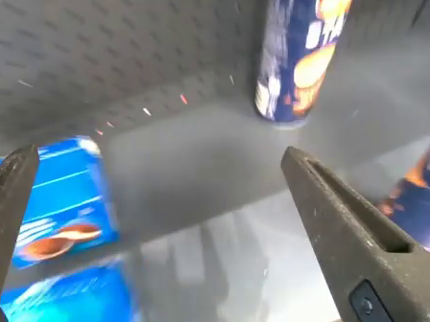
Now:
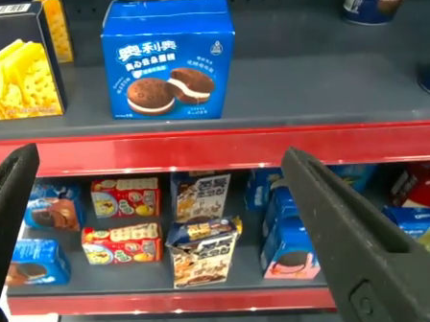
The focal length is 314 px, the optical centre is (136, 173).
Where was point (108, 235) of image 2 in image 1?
out of view
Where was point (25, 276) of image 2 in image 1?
out of view
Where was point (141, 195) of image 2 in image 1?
hidden
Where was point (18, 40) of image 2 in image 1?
out of view
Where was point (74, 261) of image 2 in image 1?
out of view
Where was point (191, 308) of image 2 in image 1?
out of view
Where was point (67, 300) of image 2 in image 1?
out of view
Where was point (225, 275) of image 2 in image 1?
out of view
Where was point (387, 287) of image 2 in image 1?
on the gripper
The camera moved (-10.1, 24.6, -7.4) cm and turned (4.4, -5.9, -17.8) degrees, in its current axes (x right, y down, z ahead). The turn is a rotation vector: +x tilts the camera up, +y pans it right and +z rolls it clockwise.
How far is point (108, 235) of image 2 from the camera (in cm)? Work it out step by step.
In image 1: out of view, so can't triangulate
Estimated depth ≈ 60.0 cm
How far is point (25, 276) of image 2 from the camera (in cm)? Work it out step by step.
In image 1: out of view, so can't triangulate
Estimated depth ≈ 59.6 cm
